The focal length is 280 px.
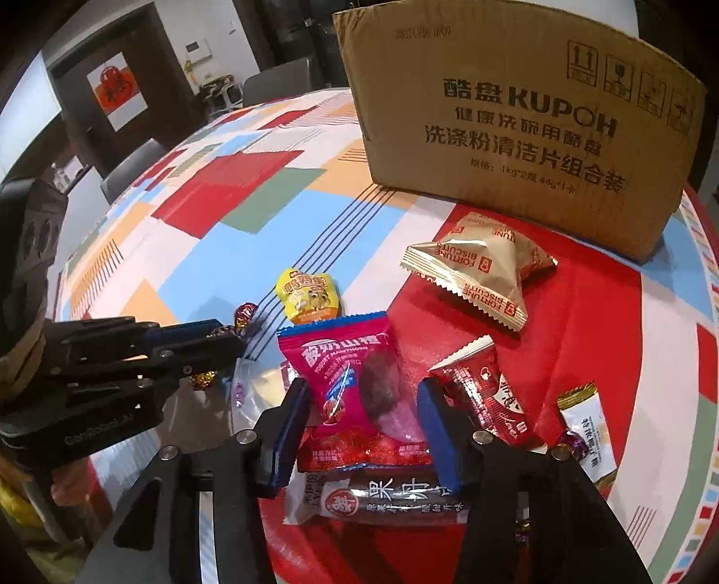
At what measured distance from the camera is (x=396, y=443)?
0.097m

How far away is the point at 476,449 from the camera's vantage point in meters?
0.068

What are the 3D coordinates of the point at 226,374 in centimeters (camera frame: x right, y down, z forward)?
(-8.3, 3.9, 15.1)

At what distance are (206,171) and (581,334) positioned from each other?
0.537 metres

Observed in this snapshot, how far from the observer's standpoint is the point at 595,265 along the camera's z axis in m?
0.137

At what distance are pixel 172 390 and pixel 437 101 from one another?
20.7cm

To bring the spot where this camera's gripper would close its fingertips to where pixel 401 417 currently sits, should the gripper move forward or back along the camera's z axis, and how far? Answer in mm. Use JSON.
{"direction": "back", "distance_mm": 27}

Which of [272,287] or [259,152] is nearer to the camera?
[272,287]

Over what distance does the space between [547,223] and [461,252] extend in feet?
0.319

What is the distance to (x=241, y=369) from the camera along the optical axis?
0.137 meters

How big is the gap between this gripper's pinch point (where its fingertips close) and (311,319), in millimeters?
45

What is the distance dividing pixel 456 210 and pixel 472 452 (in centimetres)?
16.9

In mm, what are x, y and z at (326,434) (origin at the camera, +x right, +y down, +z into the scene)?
(-14, 48, 98)

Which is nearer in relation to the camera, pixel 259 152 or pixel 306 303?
pixel 306 303

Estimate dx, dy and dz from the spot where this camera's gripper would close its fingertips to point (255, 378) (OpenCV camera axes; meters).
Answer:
(-0.056, -0.001, 0.003)

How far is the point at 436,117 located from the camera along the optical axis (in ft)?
0.453

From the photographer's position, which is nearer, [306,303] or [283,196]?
[306,303]

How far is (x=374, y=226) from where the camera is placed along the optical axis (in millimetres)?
195

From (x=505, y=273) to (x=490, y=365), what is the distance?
42mm

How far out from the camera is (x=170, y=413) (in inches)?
5.76

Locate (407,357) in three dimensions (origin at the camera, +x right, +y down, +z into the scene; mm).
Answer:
(22, 24, 137)

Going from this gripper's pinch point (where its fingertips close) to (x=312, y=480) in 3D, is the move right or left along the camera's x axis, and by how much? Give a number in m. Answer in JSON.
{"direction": "left", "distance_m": 0.023}

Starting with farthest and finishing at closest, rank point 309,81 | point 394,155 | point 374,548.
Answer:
1. point 309,81
2. point 394,155
3. point 374,548

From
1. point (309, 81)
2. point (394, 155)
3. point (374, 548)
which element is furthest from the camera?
point (309, 81)

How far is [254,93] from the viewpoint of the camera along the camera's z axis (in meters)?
0.704

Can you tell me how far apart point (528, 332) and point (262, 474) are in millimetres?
136

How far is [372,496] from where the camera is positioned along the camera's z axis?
90 mm
